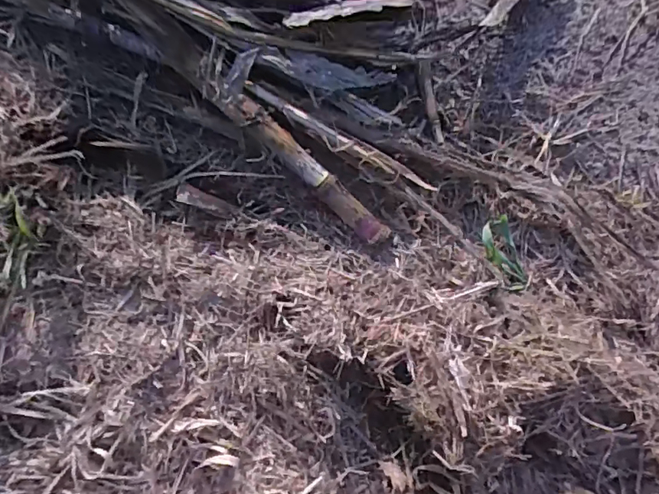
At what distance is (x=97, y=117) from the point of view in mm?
571

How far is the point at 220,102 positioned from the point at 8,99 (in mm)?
221

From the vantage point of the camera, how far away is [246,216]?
579mm

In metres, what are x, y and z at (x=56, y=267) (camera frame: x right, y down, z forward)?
(-0.292, 0.022, 0.551)

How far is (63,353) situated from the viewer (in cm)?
55.3

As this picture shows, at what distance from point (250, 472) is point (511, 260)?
1.256 ft

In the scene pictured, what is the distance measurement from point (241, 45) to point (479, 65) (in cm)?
27.5

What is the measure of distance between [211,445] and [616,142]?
58.3cm

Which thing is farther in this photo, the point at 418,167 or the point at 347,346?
the point at 418,167

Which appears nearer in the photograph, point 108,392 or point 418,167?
point 108,392

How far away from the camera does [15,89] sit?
0.546 metres

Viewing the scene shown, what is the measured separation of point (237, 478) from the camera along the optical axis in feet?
1.869

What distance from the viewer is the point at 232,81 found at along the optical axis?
53.4 centimetres

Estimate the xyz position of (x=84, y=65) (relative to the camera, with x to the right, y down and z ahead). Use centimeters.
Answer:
(-26.9, -19.9, 56.5)

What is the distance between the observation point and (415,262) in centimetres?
58.9

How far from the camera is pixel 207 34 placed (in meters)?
0.524

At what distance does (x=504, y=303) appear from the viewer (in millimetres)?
588

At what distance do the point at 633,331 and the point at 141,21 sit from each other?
25.61 inches

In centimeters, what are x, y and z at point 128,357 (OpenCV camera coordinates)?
(-21.7, 11.9, 55.6)

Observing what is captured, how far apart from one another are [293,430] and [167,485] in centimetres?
15.1
